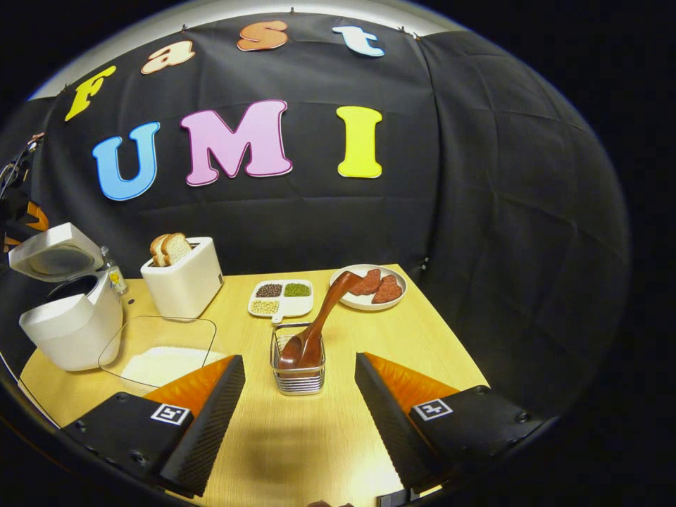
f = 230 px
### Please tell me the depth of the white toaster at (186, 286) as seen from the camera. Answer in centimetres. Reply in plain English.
I'd estimate 42.3 centimeters.

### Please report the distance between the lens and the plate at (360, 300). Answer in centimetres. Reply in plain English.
Around 54.7 centimeters.

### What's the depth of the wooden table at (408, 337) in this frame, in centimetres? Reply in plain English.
Roughly 42.2 centimeters.

